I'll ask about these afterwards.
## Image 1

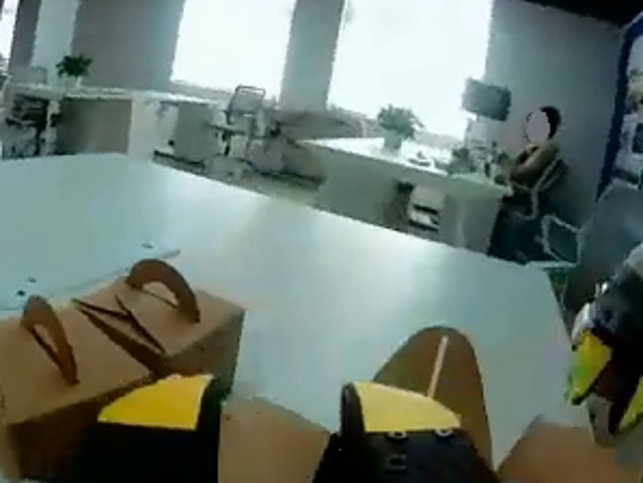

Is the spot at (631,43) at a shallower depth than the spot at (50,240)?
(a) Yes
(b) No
b
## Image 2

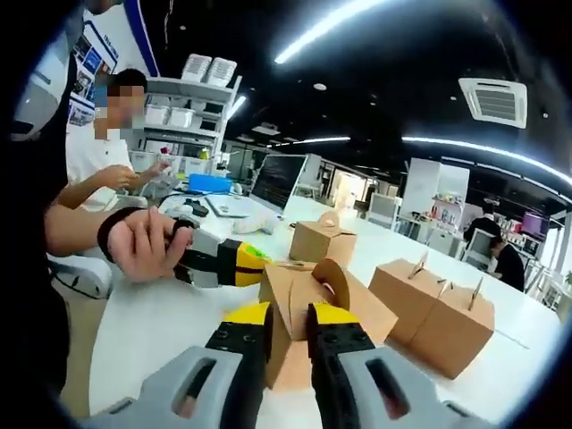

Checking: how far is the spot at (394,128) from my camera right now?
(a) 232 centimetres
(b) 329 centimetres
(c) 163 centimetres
b
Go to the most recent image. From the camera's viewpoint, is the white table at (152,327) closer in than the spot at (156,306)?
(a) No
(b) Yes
b
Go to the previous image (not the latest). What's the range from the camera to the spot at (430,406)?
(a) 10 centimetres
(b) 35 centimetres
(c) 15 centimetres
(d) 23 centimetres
a
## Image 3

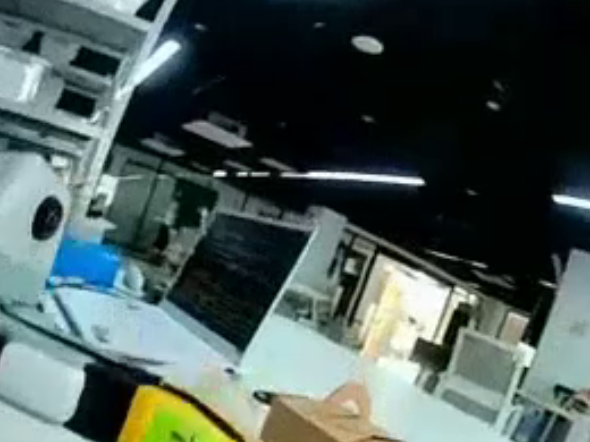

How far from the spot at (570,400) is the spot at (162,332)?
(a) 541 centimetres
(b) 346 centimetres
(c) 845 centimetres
b
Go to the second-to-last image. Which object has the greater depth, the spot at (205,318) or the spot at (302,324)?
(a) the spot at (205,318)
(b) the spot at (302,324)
a
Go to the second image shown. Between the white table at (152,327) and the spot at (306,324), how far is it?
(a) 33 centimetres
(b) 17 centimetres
b
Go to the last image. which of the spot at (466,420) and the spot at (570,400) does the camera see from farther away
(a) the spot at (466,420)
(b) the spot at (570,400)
b
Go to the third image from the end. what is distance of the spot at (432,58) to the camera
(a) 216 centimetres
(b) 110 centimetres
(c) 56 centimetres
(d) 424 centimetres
d
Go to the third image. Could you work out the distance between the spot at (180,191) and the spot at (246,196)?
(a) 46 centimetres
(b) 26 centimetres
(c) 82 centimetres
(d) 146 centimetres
c
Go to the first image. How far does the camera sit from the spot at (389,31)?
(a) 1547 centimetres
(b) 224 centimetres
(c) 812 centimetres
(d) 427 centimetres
d
